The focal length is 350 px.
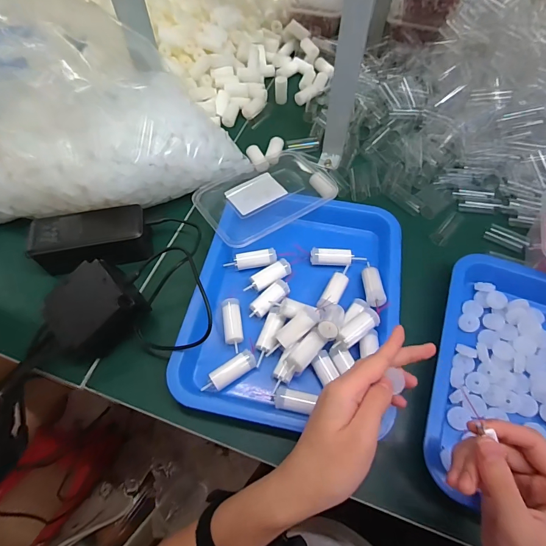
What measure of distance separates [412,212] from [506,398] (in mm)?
248

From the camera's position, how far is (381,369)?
0.27 meters

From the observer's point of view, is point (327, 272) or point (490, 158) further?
point (490, 158)

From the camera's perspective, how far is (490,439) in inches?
9.22

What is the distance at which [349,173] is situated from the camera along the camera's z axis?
1.674 feet

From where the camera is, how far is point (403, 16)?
0.66m

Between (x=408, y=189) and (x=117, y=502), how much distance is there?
894 millimetres

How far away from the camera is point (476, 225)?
1.540ft

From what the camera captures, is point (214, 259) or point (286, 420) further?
point (214, 259)

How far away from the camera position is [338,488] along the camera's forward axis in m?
0.23

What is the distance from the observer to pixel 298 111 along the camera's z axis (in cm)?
59.5

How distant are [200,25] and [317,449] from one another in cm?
64.5

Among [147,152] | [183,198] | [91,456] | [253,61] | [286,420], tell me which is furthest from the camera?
[91,456]

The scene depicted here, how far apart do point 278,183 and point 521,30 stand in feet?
1.52

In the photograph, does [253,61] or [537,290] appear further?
[253,61]

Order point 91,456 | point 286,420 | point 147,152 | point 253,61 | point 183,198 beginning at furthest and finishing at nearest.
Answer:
1. point 91,456
2. point 253,61
3. point 183,198
4. point 147,152
5. point 286,420

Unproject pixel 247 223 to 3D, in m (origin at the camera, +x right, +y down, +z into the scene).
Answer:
(-0.033, -0.062, 0.441)

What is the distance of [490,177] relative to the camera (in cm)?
48.8

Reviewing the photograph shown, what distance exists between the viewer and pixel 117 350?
383mm

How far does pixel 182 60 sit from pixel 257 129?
18.0cm

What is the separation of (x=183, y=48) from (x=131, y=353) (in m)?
0.49

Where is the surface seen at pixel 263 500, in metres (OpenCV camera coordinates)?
(-0.007, 0.162, 0.250)

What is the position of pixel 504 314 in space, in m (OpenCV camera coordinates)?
(0.259, 0.046, 0.392)
